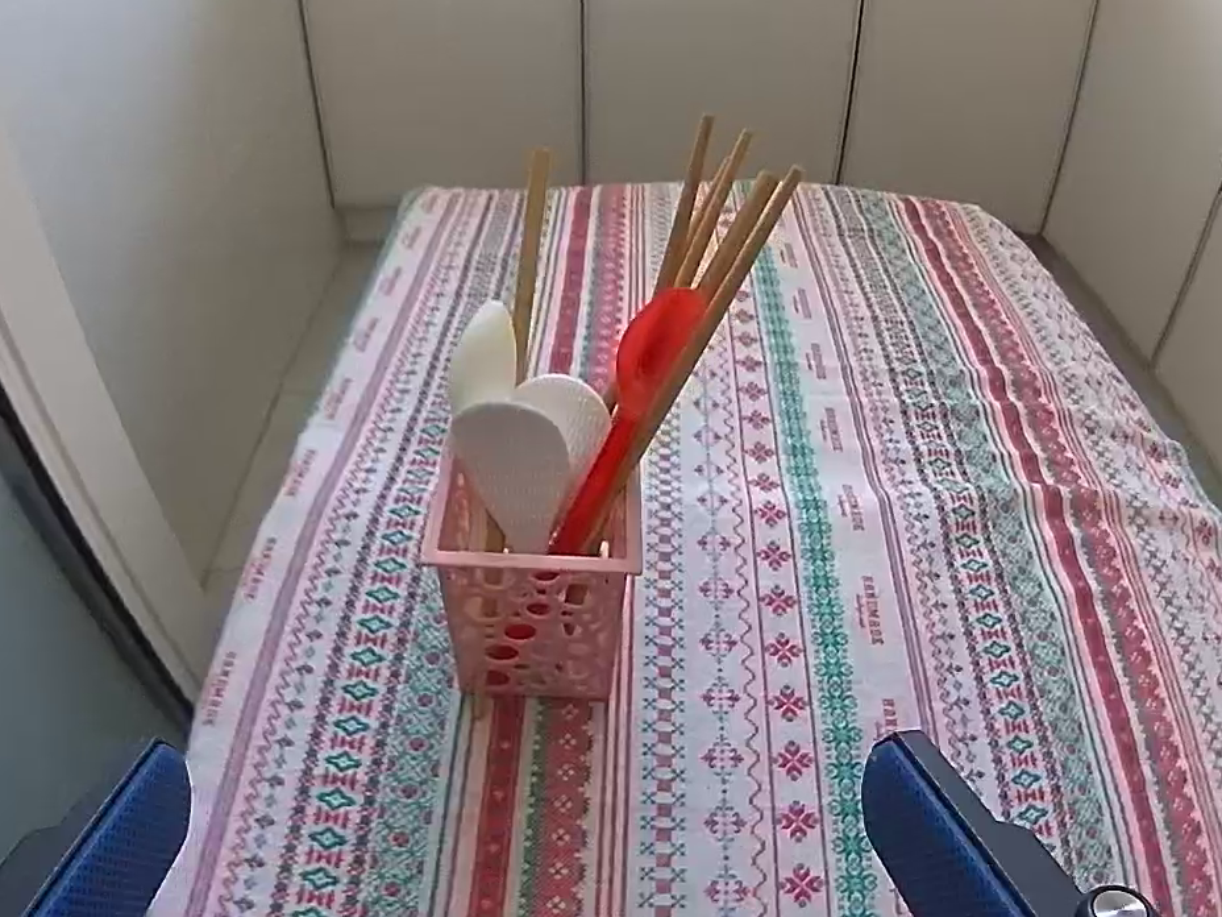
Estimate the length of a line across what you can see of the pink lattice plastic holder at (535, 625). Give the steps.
Actual size ≈ 7.5 cm
Edge pixels: (429, 566), (626, 607)
Size in pixels = √((626 − 429)² + (607 − 566)²) = 201 px
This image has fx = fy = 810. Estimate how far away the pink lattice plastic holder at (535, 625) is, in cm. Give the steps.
Distance from the camera = focal length × actual size / size in pixels = 810 × 7.5 / 201 = 30.2 cm
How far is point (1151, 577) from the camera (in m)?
0.381
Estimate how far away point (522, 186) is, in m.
1.200
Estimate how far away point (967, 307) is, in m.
0.576
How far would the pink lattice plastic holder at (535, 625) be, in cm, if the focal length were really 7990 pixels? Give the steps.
Distance from the camera = focal length × actual size / size in pixels = 7990 × 7.5 / 201 = 298.1 cm
